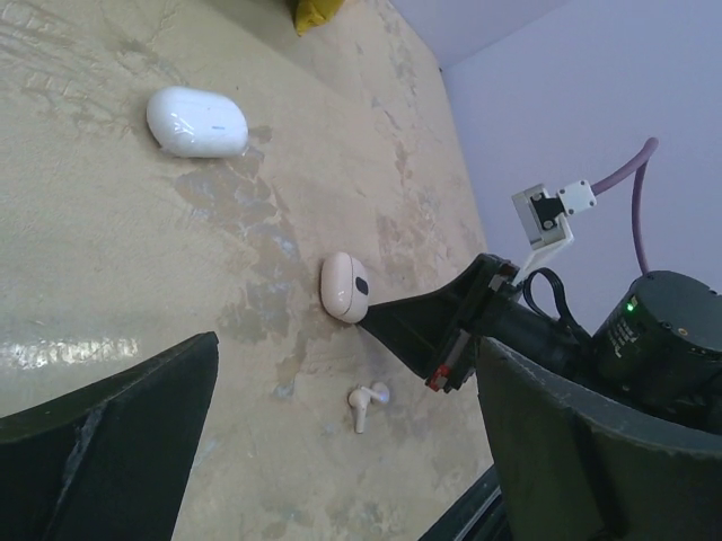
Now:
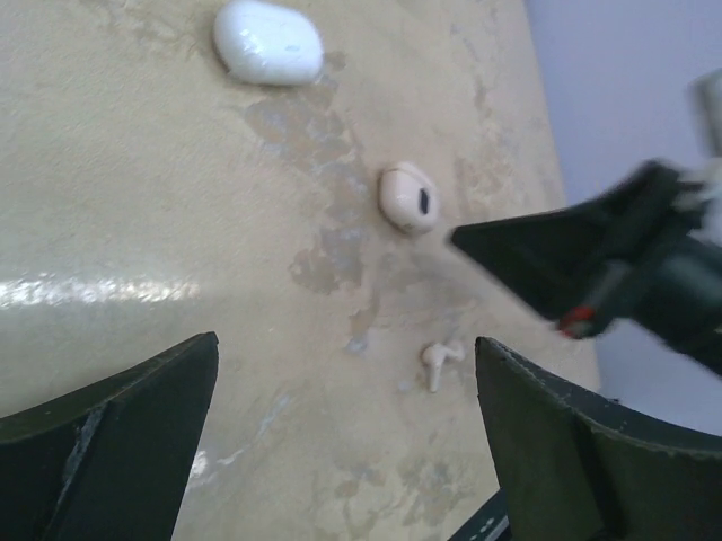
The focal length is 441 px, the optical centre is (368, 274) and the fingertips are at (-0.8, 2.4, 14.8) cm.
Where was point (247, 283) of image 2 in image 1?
[175, 335]
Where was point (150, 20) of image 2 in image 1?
[87, 105]
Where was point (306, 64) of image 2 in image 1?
[232, 140]
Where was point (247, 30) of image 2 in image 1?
[177, 113]
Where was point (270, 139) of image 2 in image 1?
[199, 205]
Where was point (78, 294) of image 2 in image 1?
[8, 350]
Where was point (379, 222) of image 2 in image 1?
[304, 276]
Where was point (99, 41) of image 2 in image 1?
[38, 124]
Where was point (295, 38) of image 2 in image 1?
[220, 119]
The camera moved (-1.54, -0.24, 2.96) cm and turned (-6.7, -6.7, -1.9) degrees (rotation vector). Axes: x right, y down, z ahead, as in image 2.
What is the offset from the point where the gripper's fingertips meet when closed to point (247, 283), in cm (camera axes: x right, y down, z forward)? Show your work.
Same point in image 1: (175, 335)
Lens distortion: small
Corrected for the turn = (175, 335) rotated by (6.7, 6.7, 1.9) degrees = (234, 276)
Disparity in x = 234 − 247 = -13 px
Pixels from centre = 234 − 368 = -134 px
Depth = (focal length × move right − pixels from centre × move ahead) ÷ disparity = (441 × (-1.54) − (-134) × 2.96) ÷ (-13) = (-679.14 − (-396.64)) ÷ (-13) = -282.5 ÷ (-13) = 21.7 cm
Right of the camera = (x − centre x) × depth ÷ focal length = (247 − 368) × 21.7 ÷ 441 = -6.0 cm
Down from the camera = (y − centre y) × depth ÷ focal length = (283 − 274) × 21.7 ÷ 441 = 0.4 cm
Offset = (right, down, depth) − fingertips = (-6.0, 0.4, 21.7) − (-0.8, 2.4, 14.8) = (-5.2, -2.0, 6.9) cm
Between the fingers? no
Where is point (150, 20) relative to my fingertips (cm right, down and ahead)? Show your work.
Same point in image 1: (87, 105)
Lens distortion: small
Corrected for the turn = (87, 105) rotated by (6.7, 6.7, 1.9) degrees = (149, 48)
Disparity in y = 48 − 20 = 28 px
Pixels from centre = 48 − 274 = -226 px
Depth = (focal length × move down − pixels from centre × move ahead) ÷ disparity = (441 × (-0.24) − (-226) × 2.96) ÷ 28 = (-105.84 − (-668.96)) ÷ 28 = 563.12 ÷ 28 = 20.1 cm
Right of the camera ≈ -10.1 cm
Down from the camera ≈ -11.7 cm
Offset = (right, down, depth) − fingertips = (-10.1, -11.7, 20.1) − (-0.8, 2.4, 14.8) = (-9.3, -14.1, 5.3) cm
Between the fingers? no
